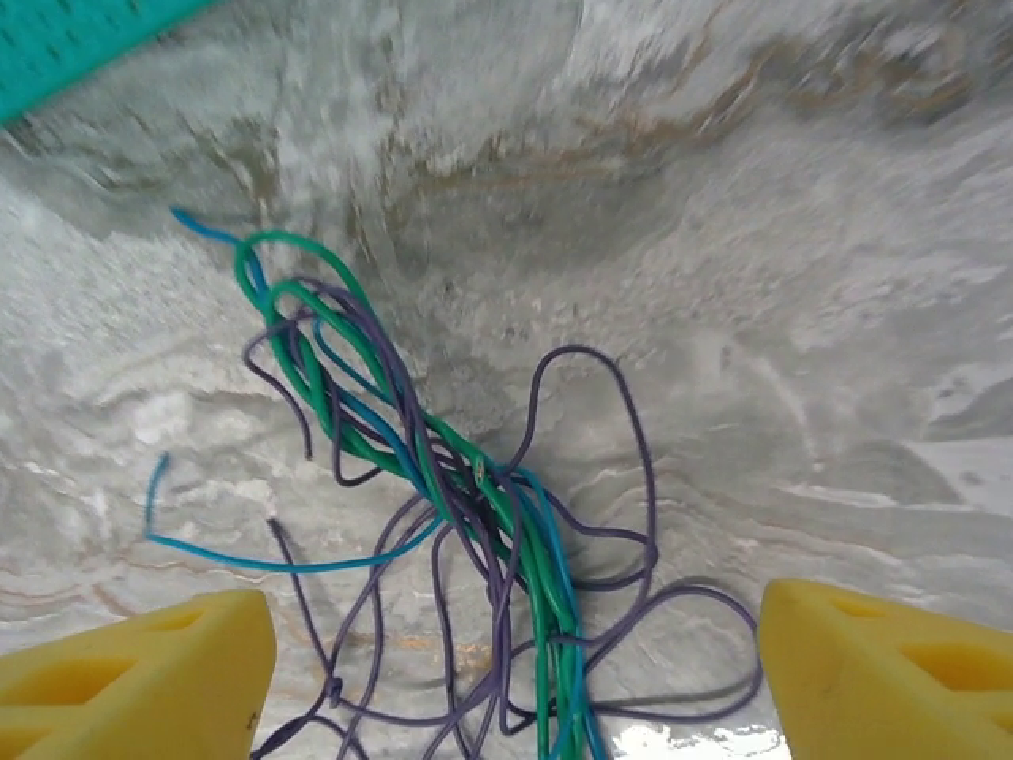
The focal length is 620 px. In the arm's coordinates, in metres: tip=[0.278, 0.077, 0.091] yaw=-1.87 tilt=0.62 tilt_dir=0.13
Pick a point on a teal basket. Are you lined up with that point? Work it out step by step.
Teal basket: at (54, 40)
Spot straight below the gripper: (593, 546)
Error right in the picture ≈ -0.153 m
Error up in the picture ≈ 0.152 m
Picture right, in the arm's axes = (cos(yaw), sin(yaw)) = (cos(-1.87), sin(-1.87)) = (-0.295, -0.956)
Picture up, in the arm's axes = (-sin(yaw), cos(yaw)) = (0.956, -0.295)
Move = error right × picture right + error up × picture up = -0.153 × (-0.295, -0.956) + 0.152 × (0.956, -0.295) = (0.190, 0.101) m
Target = tip + move = (0.278, 0.077) + (0.190, 0.101) = (0.468, 0.178) m
Distance to move = √(0.190² + 0.101²) = 0.215 m
Lined up (within 0.02 m)? 0.215 ≥ 0.02, so no
